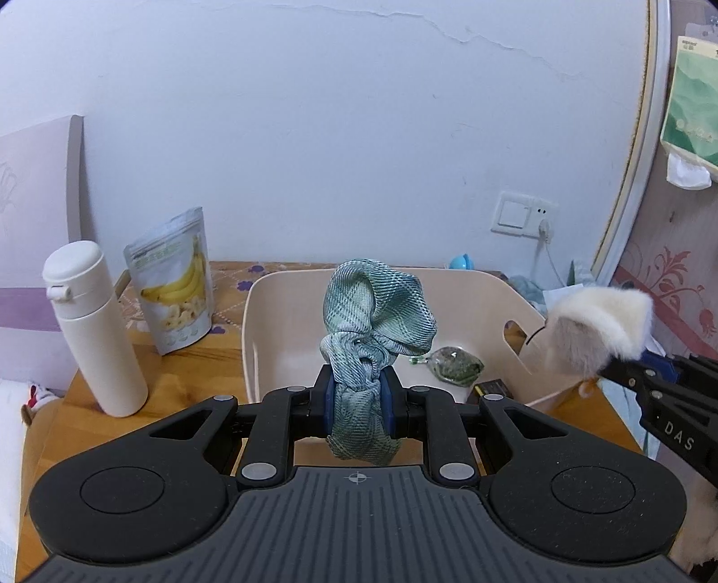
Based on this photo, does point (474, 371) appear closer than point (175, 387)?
No

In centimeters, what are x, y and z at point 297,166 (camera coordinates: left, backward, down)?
(10.0, -51.2, -20.2)

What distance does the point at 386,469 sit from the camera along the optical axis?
6.2cm

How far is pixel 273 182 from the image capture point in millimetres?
517

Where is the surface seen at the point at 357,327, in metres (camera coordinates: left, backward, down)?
(0.001, -0.134, 0.015)

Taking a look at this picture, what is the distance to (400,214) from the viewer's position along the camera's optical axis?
59.3 centimetres

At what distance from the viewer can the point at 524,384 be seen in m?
0.34

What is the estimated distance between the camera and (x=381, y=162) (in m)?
0.54

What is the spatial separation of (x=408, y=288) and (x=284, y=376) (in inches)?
10.84

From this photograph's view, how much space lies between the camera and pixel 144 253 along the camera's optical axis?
0.997 feet

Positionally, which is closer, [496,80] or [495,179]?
[496,80]

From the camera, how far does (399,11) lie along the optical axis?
1.283ft

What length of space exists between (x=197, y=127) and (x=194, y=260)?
0.780ft

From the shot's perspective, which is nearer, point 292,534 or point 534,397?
point 292,534

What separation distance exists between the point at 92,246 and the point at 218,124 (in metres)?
0.32

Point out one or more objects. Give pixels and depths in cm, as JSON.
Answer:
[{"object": "beige bin", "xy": [287, 322], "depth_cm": 36.5}, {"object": "green scrunchie", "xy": [375, 320], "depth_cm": 13.7}]

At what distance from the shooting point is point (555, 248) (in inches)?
27.83

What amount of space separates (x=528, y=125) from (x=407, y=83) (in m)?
0.26
